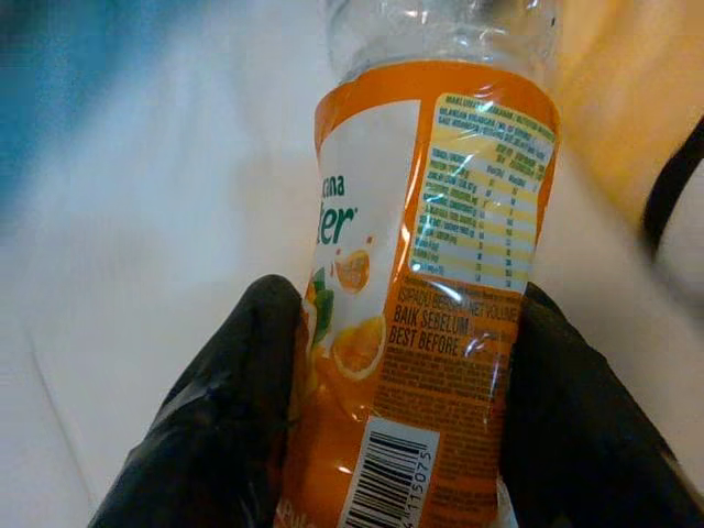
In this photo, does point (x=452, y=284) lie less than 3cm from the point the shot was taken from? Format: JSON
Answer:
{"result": false}
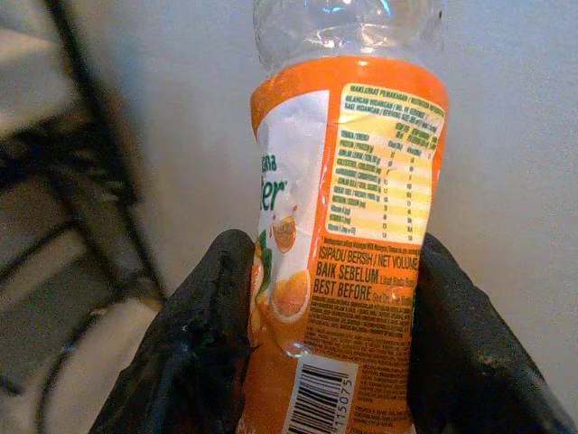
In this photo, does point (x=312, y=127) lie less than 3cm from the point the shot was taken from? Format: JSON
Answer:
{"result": false}
